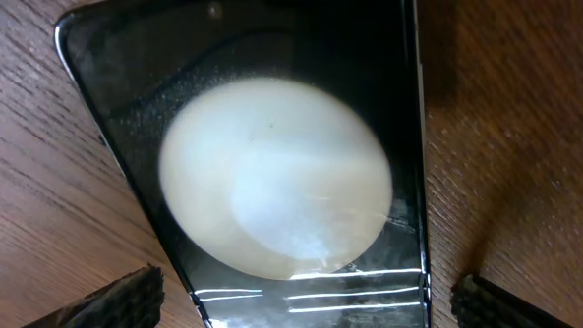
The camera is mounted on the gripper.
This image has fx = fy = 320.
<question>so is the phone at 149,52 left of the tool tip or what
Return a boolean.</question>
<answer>true</answer>
